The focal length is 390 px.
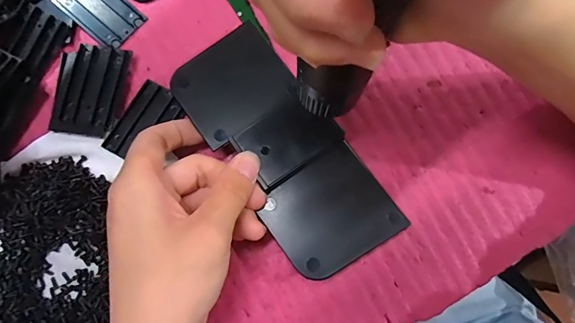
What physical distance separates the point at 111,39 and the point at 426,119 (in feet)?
0.724

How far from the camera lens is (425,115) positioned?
0.262m

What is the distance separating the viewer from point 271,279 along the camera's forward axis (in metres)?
0.244

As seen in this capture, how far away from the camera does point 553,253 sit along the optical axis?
0.689 m

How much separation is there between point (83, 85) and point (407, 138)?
0.216 metres

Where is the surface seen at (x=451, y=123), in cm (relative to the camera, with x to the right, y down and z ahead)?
(10.8, -2.5, 26.0)

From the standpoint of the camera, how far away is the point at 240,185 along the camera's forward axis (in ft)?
0.686

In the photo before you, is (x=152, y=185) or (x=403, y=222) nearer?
(x=152, y=185)

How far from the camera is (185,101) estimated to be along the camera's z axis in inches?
9.67

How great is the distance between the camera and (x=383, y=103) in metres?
0.264

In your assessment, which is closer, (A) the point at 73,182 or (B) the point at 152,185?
(B) the point at 152,185

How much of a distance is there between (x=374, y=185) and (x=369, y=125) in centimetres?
4.5

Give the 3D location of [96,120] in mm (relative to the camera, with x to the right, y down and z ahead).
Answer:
(-122, -26, 251)

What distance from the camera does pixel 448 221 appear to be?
0.248 m

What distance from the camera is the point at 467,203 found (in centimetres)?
25.0

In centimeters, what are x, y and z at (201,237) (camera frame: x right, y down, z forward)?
(-4.0, 3.5, 18.3)

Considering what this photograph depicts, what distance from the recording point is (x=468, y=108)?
0.856ft

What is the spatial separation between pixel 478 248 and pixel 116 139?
240 mm

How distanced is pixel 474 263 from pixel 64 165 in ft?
0.864

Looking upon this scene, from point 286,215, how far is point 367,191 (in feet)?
0.168

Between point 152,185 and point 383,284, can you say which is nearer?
point 152,185
